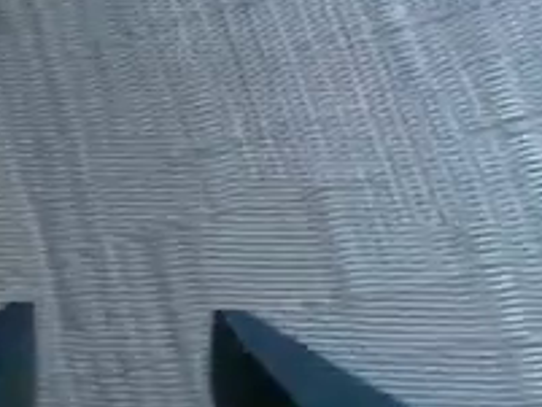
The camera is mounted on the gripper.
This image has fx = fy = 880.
In this picture, how far from the camera is point (384,338)?
Options: 7.0 cm | 14.6 cm | 10.1 cm | 4.9 cm
Answer: 14.6 cm
What's the depth to point (508,338)?
Options: 14.8 cm | 25.8 cm | 78.3 cm | 44.9 cm
Answer: 14.8 cm
10 cm — is point (206,335) closer than that to the camera?
Options: Yes | No
Answer: No
